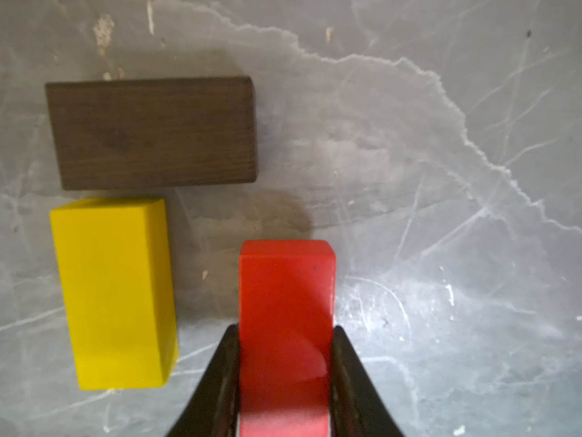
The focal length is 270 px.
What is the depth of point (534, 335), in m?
0.111
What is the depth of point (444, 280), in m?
0.106
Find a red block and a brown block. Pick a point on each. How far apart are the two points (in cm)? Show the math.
Red block: pixel (286, 270), depth ≈ 8.0 cm
Brown block: pixel (139, 134), depth ≈ 8.0 cm
Difference across the image ≈ 5.8 cm
Depth difference = 8.0 - 8.0 = 0.0 cm
Straight-line distance = sqrt(difference across the image^2 + depth difference^2) = sqrt(5.8^2 + 0.0^2) = 5.8 cm
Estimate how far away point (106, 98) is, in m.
0.078
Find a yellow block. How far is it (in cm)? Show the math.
Position in the image: (110, 235)
Edge pixels: (106, 199), (124, 387)
Span in pixels = sqrt((124 - 106)^2 + (387 - 199)^2) = 189 px
Real span ≈ 6.1 cm
Depth = focal length * real span / span in pixels = 270 * 6.1 / 189 = 8.7 cm
